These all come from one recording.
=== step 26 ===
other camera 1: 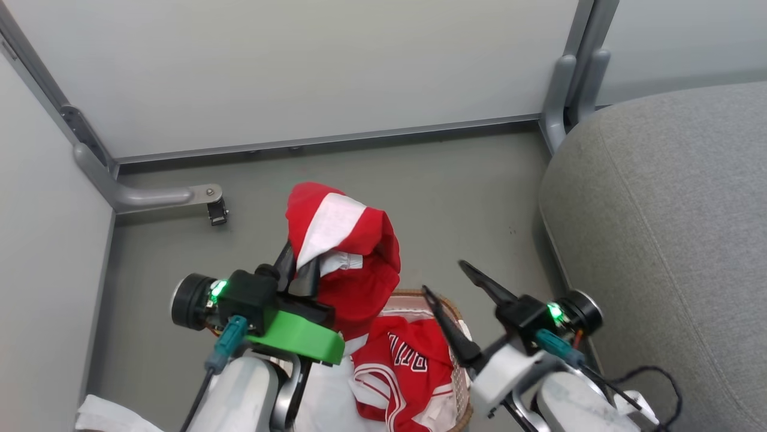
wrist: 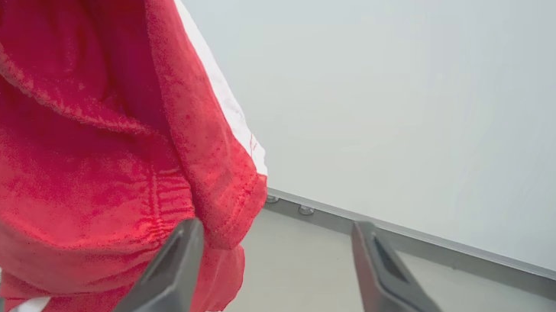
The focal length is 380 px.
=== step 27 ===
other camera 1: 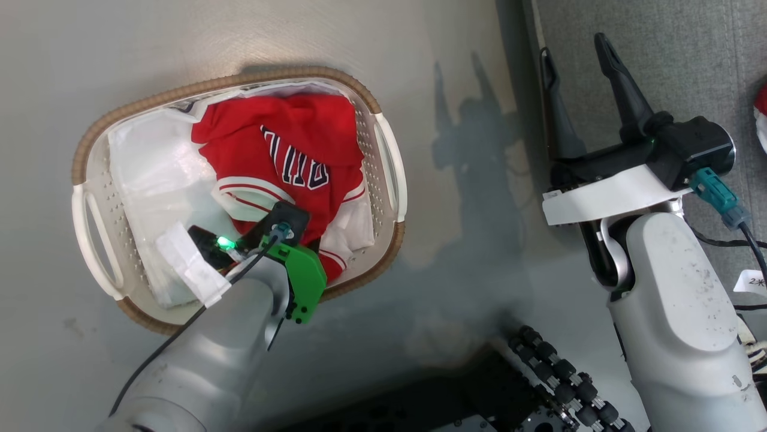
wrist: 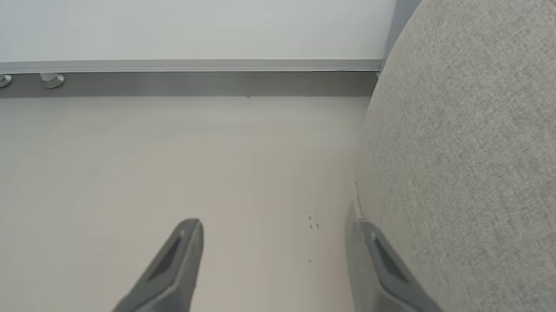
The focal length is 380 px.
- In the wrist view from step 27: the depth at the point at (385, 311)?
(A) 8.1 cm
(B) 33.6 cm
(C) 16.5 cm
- A
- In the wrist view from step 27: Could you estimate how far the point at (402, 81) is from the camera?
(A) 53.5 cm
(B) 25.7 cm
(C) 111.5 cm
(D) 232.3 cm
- B
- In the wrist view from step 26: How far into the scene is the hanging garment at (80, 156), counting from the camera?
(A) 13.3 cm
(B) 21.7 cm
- A
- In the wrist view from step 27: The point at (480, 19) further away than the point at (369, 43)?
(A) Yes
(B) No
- B
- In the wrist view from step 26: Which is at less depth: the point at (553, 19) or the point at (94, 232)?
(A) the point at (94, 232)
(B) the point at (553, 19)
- A
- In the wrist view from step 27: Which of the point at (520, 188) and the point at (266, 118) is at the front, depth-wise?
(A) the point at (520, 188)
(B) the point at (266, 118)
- A
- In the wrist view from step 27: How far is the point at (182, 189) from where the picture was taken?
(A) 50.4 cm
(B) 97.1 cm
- A
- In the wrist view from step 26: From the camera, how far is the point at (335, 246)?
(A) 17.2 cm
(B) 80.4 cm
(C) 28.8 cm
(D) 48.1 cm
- B
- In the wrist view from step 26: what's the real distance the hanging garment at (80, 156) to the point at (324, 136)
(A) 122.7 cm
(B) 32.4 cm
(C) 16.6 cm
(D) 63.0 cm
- D
